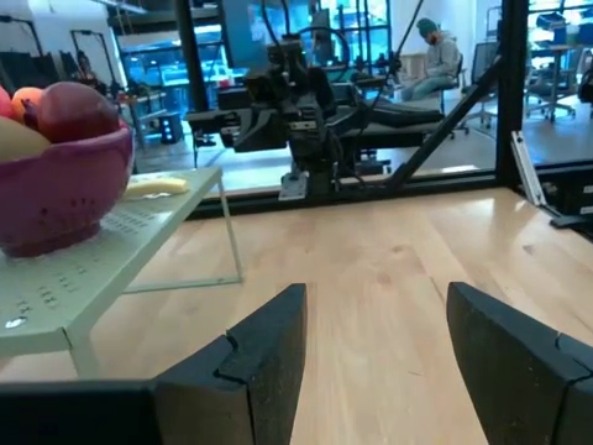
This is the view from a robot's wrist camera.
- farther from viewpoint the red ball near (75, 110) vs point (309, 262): Point (309, 262)
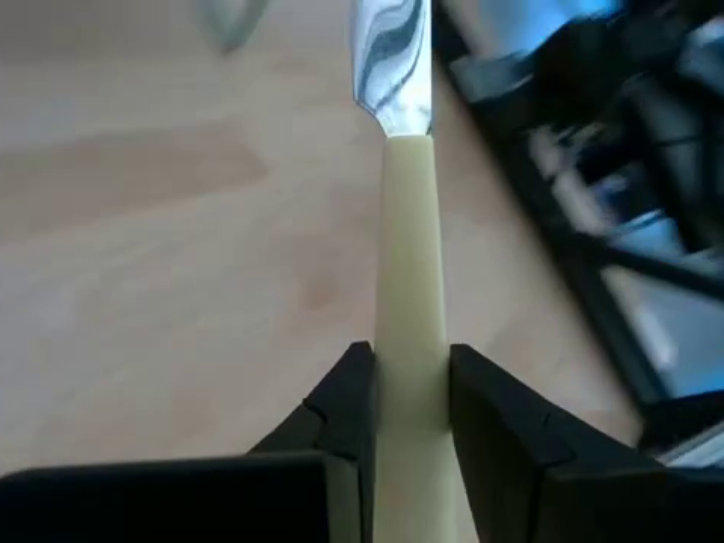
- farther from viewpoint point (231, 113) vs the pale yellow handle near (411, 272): Point (231, 113)
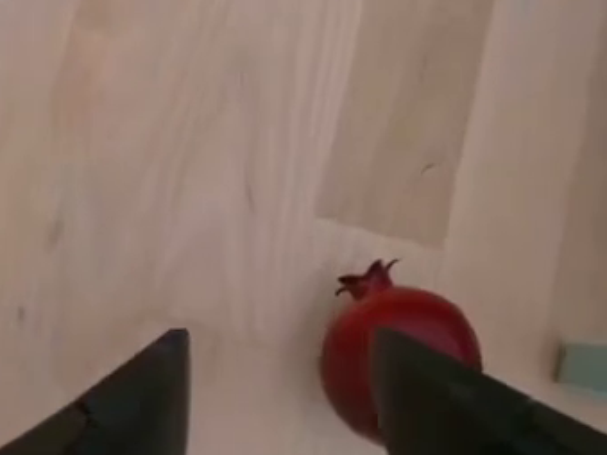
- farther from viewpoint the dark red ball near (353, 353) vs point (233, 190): Point (233, 190)
